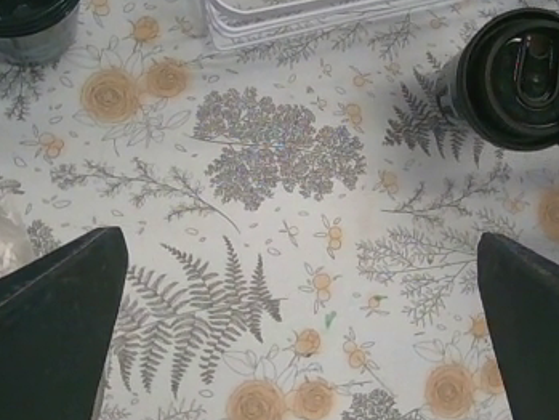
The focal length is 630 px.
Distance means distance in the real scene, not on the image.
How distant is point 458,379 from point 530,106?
215mm

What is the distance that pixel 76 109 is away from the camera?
432 millimetres

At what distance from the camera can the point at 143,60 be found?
446 millimetres

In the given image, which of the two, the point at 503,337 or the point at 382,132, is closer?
the point at 503,337

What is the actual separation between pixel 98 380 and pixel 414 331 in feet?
1.196

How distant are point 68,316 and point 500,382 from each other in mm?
434

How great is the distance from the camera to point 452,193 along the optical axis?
49.1 cm

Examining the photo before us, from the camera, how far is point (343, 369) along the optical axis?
45.5cm

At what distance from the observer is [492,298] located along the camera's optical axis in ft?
0.452

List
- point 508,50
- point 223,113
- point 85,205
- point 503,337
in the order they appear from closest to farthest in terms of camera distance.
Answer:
point 503,337, point 508,50, point 85,205, point 223,113

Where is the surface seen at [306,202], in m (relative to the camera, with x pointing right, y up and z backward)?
(0.020, 0.006, -0.463)

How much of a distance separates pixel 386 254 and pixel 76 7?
0.273m

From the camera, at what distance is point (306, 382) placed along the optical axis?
44.8 cm

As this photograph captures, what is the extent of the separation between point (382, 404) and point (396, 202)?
0.148m

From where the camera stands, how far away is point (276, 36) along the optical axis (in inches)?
17.85

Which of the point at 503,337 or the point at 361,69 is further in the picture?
the point at 361,69

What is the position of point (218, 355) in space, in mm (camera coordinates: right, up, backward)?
(-41, -98, -436)

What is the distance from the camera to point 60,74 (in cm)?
43.2

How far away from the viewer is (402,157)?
484 mm

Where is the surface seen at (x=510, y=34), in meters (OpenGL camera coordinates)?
(0.141, 0.107, -0.372)

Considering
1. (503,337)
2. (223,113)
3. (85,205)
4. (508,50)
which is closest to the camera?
(503,337)

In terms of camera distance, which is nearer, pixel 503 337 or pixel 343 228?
pixel 503 337

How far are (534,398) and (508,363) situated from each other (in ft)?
0.047
